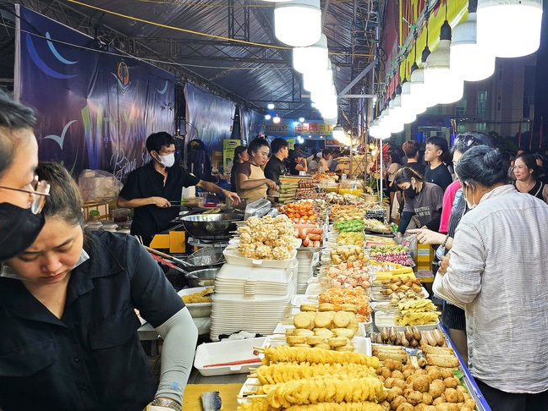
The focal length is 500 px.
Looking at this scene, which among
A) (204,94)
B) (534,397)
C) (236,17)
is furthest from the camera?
(204,94)

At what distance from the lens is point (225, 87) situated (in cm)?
2489

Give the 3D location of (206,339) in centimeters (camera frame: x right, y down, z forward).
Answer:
(-47, 93, 345)

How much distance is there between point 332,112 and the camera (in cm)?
1151

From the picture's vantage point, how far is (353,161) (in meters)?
15.3

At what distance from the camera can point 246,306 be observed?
3277mm

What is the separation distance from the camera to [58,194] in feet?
6.01

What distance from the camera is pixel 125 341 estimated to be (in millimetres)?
2184

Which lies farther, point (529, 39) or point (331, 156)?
point (331, 156)

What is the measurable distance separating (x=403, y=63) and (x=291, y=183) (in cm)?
327

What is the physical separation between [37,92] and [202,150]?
10112 millimetres

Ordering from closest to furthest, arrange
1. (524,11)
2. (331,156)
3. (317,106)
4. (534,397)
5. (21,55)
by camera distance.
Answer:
(524,11) → (534,397) → (21,55) → (317,106) → (331,156)

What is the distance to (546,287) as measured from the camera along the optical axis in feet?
10.5

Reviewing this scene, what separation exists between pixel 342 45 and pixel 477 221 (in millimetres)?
16496

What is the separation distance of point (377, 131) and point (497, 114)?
19272mm

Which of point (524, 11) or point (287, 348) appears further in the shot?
point (287, 348)

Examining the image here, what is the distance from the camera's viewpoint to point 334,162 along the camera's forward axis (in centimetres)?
2242

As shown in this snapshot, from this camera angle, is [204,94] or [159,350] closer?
[159,350]

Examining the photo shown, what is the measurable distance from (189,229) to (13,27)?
5331 mm

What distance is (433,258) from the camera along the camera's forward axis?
6.72 metres

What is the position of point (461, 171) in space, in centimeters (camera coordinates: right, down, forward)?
(130, -24, 349)

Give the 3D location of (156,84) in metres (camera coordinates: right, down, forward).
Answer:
(-3.29, -3.38, 13.88)

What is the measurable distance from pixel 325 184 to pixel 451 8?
25.1 feet
